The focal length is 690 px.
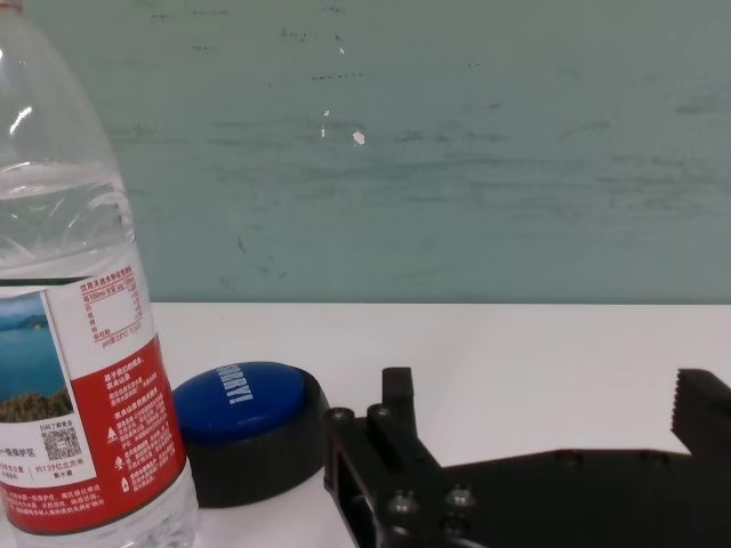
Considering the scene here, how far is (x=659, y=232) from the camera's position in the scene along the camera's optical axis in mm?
455

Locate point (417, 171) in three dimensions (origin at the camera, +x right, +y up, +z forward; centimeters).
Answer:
(2.9, 7.8, 48.2)

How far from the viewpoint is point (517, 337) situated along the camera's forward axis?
44.1 centimetres

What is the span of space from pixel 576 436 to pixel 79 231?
0.23 meters

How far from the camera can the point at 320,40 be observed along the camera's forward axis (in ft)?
1.54

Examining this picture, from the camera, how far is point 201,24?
48.7cm

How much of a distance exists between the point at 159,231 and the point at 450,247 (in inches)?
9.29

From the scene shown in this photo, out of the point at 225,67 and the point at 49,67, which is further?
the point at 225,67

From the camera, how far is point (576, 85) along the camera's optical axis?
43.6 centimetres

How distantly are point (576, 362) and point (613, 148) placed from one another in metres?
0.14

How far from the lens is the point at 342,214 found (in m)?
0.51

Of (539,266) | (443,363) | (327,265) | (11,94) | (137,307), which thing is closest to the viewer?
(11,94)

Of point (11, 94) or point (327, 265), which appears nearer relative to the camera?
point (11, 94)

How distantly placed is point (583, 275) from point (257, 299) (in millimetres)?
251

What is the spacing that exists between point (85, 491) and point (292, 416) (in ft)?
0.33

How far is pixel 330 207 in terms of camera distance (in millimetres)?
509

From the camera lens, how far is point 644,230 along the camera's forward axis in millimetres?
457

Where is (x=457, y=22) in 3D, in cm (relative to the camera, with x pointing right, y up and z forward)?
(5.2, 16.6, 44.1)

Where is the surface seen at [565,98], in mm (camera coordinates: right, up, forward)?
(120, 117, 440)

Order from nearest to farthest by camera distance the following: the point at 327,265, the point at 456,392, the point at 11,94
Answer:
the point at 11,94
the point at 456,392
the point at 327,265

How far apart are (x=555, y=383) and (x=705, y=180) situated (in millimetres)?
170

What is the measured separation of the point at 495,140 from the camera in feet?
1.51

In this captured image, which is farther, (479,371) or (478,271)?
(478,271)
